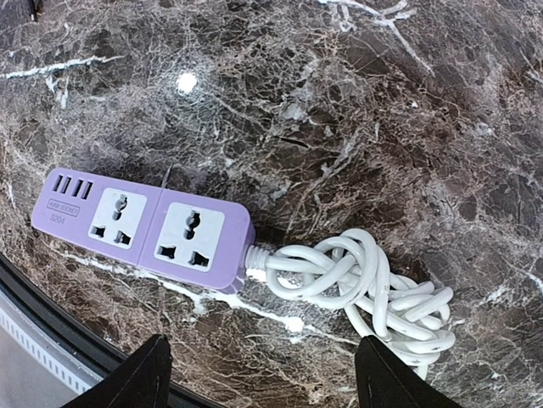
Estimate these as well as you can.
The image puts the spot at column 484, row 143 at a depth of 15.5 cm.
From where the picture was taken, the spot at column 501, row 217 is about 16.0 cm away.
Relative to the camera, the spot at column 90, row 248 sits at a depth of 15.5 cm.
